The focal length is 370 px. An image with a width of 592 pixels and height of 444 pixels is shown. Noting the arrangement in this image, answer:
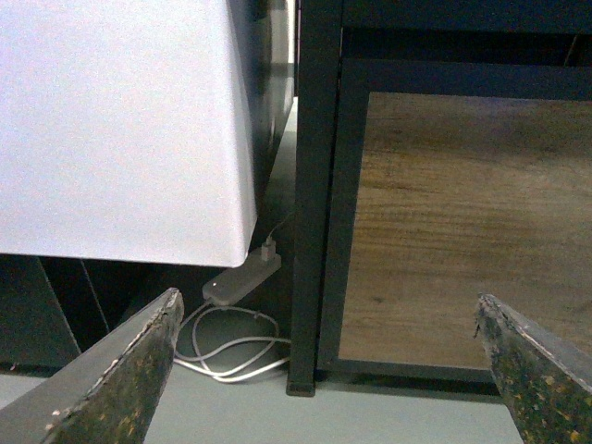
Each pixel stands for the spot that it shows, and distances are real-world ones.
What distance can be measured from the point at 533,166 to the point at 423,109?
13.3cm

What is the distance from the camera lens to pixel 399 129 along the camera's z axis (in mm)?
369

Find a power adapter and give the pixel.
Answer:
[242, 278]

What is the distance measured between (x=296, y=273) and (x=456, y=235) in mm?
204

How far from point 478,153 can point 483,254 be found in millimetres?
133

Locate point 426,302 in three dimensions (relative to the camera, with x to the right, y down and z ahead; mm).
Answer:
(176, 102, 492)

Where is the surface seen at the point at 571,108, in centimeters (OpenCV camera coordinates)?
(26.1, -11.1, 34.5)

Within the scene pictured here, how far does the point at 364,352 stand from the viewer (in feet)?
1.85

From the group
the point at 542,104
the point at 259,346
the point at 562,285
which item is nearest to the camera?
the point at 542,104

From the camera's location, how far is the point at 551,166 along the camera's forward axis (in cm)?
37.7

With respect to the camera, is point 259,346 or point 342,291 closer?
point 342,291

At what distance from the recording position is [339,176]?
399mm

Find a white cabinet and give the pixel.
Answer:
(112,120)

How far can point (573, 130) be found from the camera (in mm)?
356

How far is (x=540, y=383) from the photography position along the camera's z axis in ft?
0.25

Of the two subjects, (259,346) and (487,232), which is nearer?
(487,232)

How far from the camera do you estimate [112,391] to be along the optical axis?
0.07 metres

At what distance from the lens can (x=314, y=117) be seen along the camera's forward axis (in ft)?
1.20

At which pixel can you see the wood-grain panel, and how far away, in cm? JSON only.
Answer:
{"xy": [444, 222], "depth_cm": 42.2}

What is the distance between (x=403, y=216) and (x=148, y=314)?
37.5 cm

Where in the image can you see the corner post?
(314, 184)
